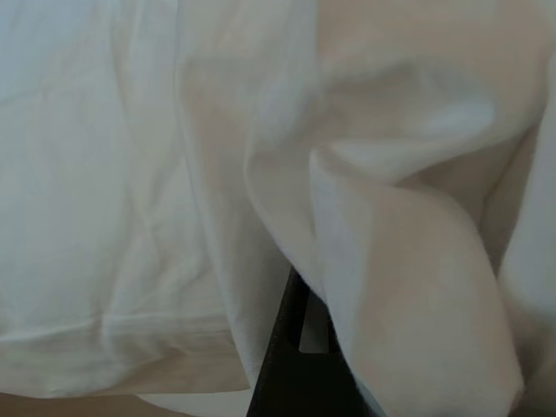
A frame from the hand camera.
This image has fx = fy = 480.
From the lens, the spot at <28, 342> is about 318 millimetres away.
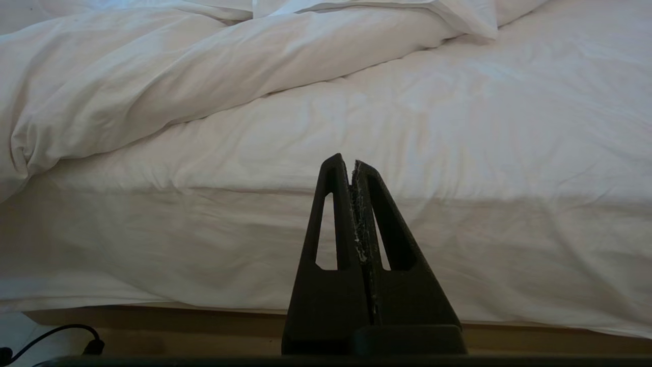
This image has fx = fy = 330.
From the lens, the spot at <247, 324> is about 785 millimetres away.
